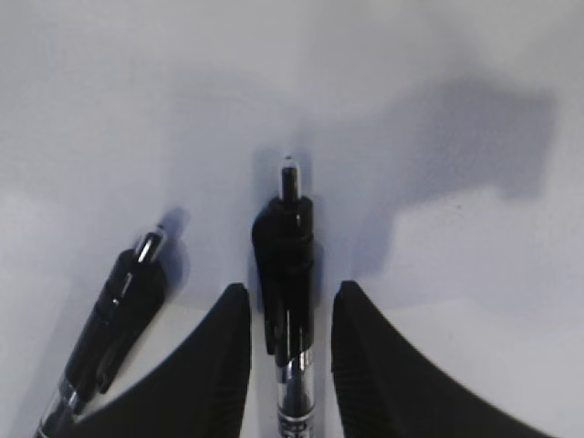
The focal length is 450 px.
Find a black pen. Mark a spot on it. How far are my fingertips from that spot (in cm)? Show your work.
Where the fingertips would meet: at (289, 295), depth ≈ 12.1 cm
Black pen: at (132, 294), depth ≈ 11.7 cm
Ahead = object depth - fingertip depth = 11.7 - 12.1 = -0.4 cm
Right of the fingertips ≈ -4.1 cm
Down from the fingertips ≈ -0.1 cm
Distance = sqrt(ahead^2 + right^2 + down^2) = sqrt((-0.4)^2 + (-4.1)^2 + (-0.1)^2) = 4.1 cm
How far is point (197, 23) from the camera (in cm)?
10.0
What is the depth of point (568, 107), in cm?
10.6
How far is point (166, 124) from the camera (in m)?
0.108
